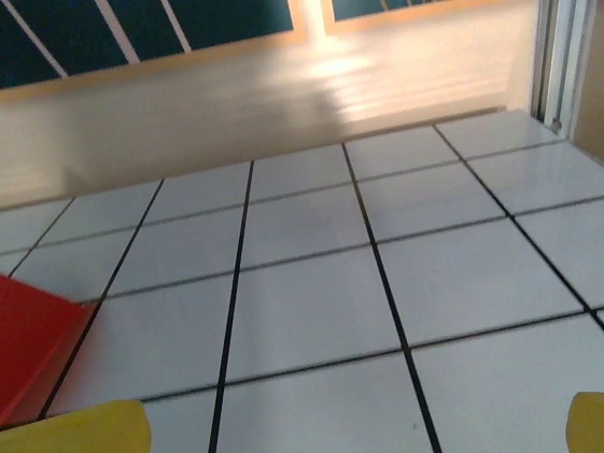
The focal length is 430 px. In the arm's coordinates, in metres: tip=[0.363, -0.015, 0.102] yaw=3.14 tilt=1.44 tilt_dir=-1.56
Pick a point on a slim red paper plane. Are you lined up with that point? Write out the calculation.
Slim red paper plane: pixel (39, 320)
Where the gripper would land if it went straight down: below the picture
Offset right in the picture ≈ -0.208 m
Offset up in the picture ≈ 0.143 m
Picture right, in the arm's axes = (cos(yaw), sin(yaw)) = (cos(3.14), sin(3.14)) = (-1.000, 0.002)
Picture up, in the arm's axes = (-sin(yaw), cos(yaw)) = (-0.002, -1.000)
Move = offset right × picture right + offset up × picture up = -0.208 × (-1.000, 0.002) + 0.143 × (-0.002, -1.000) = (0.208, -0.143) m
Goal = tip + move = (0.363, -0.015) + (0.208, -0.143) = (0.571, -0.158) m
Distance to move = √(0.208² + (-0.143)²) = 0.252 m
Lined up (within 0.02 m)? 0.252 ≥ 0.02, so no
